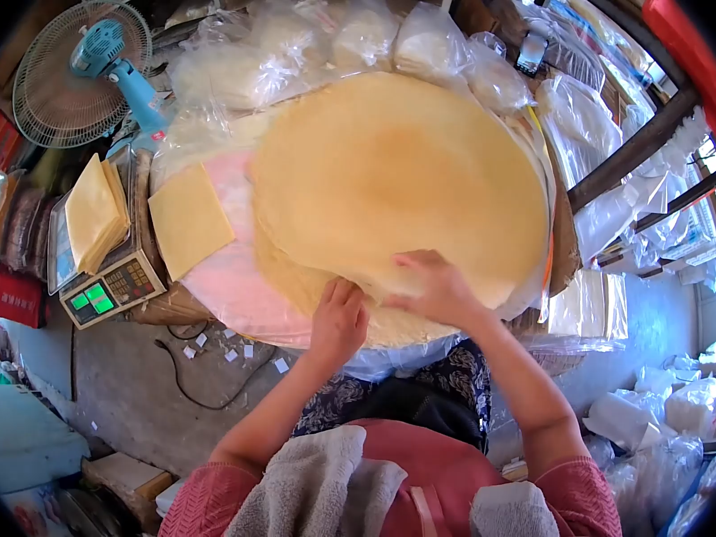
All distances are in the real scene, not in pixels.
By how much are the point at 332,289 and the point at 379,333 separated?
0.354 feet

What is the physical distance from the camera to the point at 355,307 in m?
0.36

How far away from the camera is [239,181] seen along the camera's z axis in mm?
451

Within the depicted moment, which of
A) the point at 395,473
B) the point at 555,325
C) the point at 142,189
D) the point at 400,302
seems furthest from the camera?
the point at 555,325

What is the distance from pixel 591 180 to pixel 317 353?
608mm

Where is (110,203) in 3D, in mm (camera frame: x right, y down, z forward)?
(-422, -114, 318)

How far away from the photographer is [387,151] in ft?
1.60

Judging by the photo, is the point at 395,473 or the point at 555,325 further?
the point at 555,325

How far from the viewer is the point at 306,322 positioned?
0.41 meters

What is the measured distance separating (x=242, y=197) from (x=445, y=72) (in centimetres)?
52.7

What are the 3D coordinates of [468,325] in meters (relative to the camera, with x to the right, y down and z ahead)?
(0.134, 0.068, 0.309)

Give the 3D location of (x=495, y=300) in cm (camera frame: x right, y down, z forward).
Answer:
(24.3, 5.6, 44.5)

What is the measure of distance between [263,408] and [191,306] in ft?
0.85

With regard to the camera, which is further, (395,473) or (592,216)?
(592,216)

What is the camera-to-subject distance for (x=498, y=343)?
0.30 metres

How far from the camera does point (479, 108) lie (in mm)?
550

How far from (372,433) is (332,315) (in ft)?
0.60

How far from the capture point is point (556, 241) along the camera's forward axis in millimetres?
454

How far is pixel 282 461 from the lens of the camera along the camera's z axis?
0.22 meters

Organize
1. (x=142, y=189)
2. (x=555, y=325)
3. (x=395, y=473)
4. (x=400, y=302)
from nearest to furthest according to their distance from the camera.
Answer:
(x=395, y=473)
(x=400, y=302)
(x=142, y=189)
(x=555, y=325)

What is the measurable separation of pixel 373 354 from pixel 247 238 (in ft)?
0.92

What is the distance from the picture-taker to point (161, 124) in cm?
46.1
